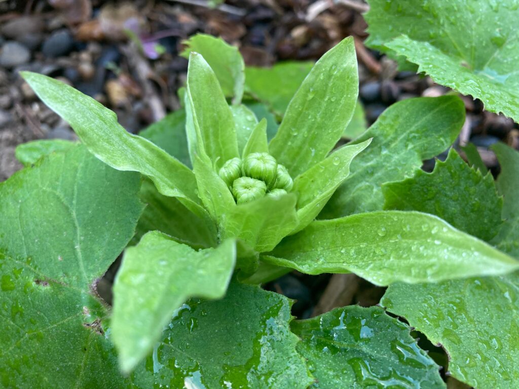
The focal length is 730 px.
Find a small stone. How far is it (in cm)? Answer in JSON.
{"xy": [58, 44], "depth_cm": 40.2}
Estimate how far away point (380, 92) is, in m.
0.393
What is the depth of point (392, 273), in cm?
22.0
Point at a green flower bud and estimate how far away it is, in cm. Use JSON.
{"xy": [260, 167], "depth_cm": 25.5}
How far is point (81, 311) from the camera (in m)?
0.251
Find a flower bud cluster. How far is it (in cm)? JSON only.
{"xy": [256, 177], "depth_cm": 25.7}
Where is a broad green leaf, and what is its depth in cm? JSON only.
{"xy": [116, 140], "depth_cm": 24.8}
